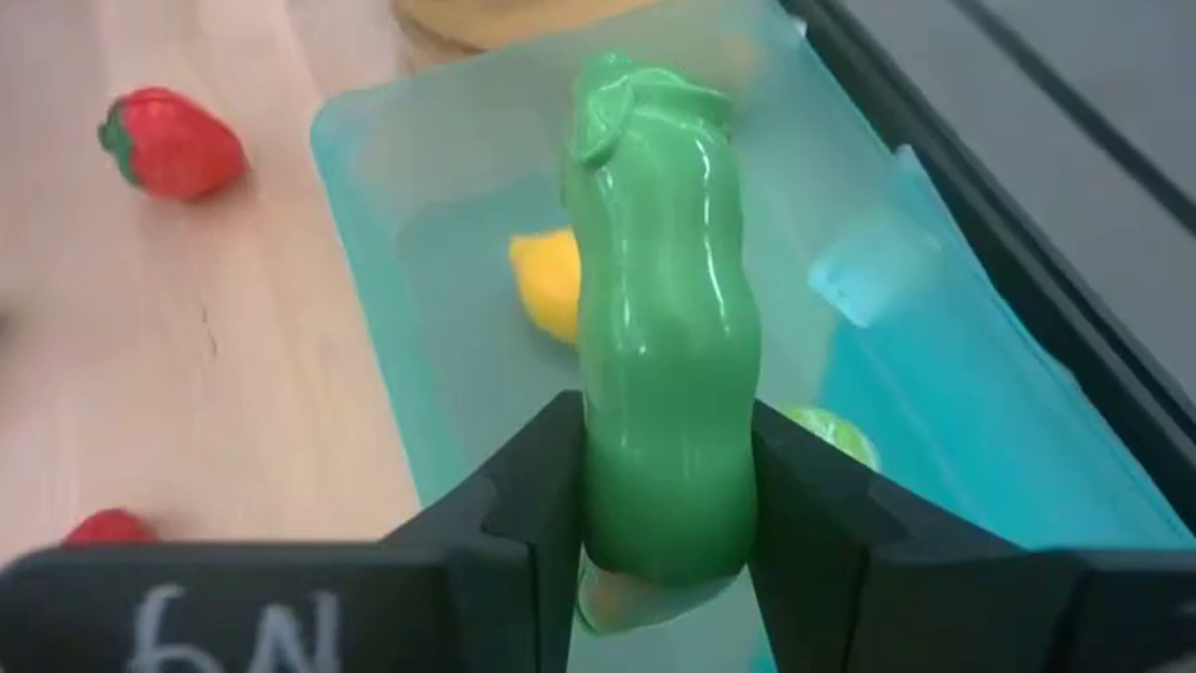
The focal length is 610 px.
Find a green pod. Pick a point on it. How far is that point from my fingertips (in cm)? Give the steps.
Where the fingertips would meet: pixel (655, 436), depth ≈ 10.9 cm
Green pod: pixel (658, 402), depth ≈ 8.4 cm
Forward = object depth − fingertip depth = 8.4 − 10.9 = -2.5 cm
Right of the fingertips ≈ -0.2 cm
Down from the fingertips ≈ -0.9 cm
Total distance = √(forward² + right² + down²) = √((-2.5)² + (-0.2)² + (-0.9)²) = 2.7 cm
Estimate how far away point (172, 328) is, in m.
0.252
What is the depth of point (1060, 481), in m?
0.194
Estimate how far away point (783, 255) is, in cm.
27.3
